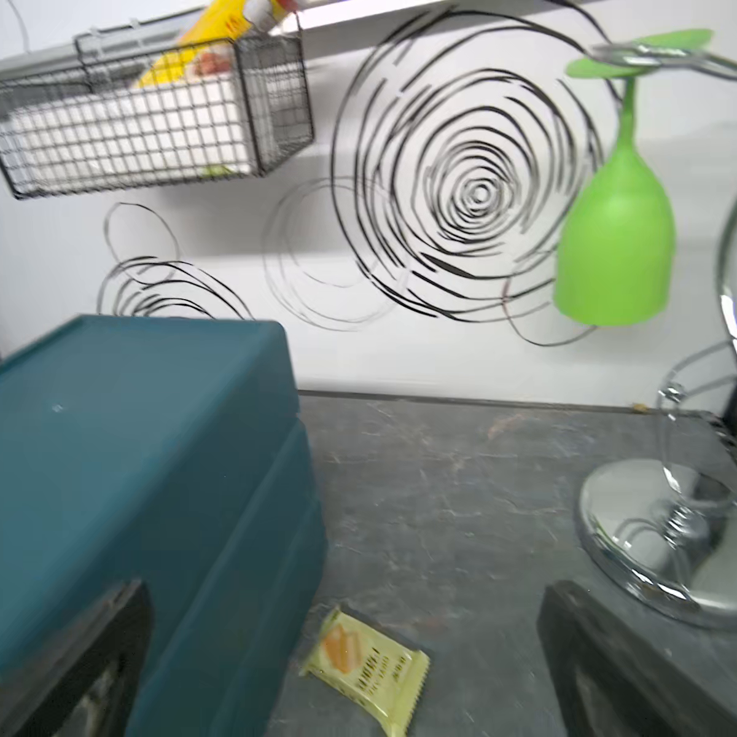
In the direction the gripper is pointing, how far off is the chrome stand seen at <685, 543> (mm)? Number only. 180
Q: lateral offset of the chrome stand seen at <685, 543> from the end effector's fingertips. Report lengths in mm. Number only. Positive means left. -275
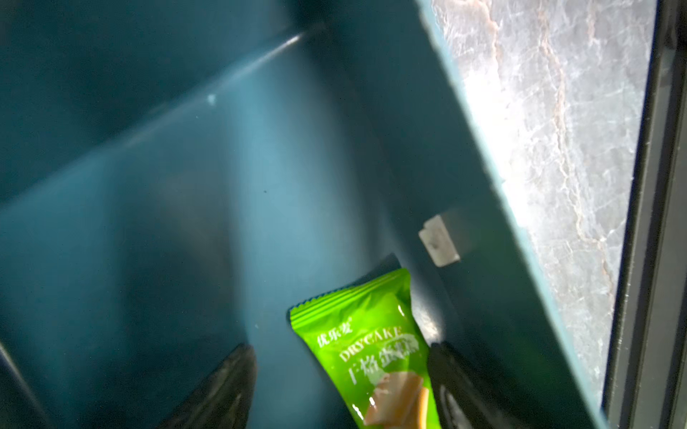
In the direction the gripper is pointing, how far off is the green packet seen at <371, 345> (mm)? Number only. 8
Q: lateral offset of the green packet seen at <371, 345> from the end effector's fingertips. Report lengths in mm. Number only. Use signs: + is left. -13
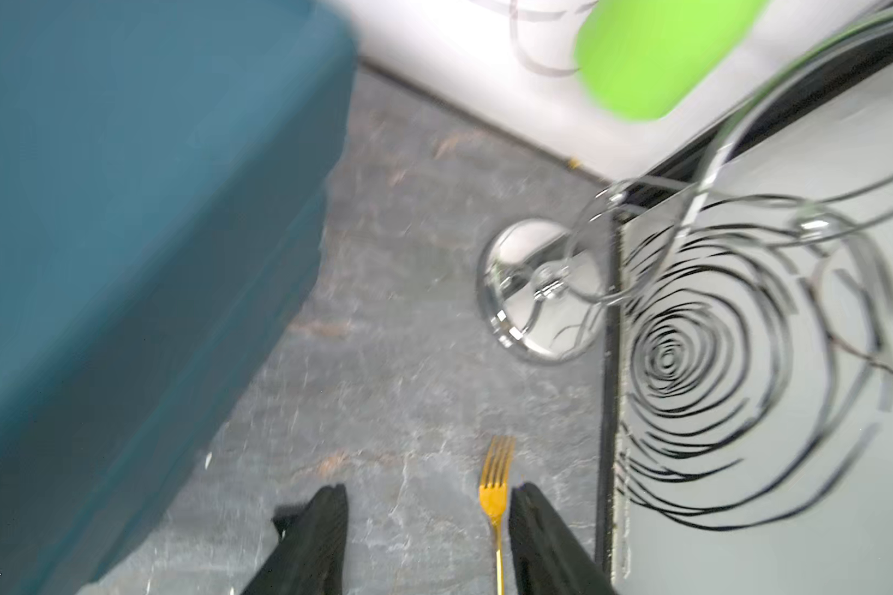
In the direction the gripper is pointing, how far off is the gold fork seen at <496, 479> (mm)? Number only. 158
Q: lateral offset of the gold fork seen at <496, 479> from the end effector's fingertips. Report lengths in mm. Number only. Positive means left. -58
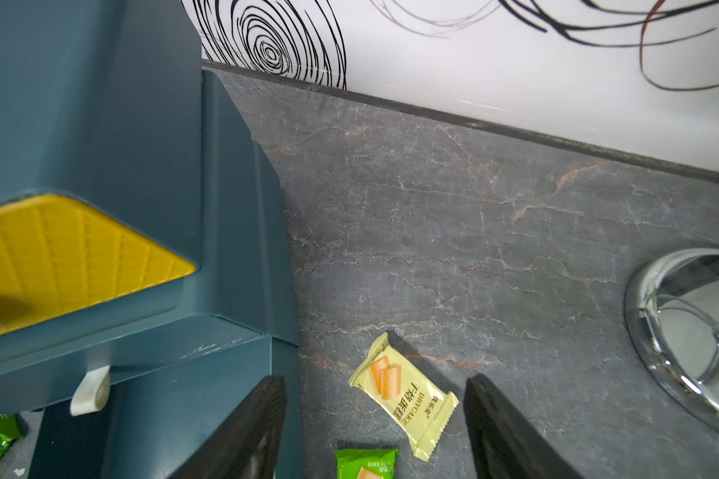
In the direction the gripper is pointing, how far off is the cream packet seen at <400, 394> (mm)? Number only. 91
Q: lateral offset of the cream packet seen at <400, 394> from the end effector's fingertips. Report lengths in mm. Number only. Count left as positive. -21
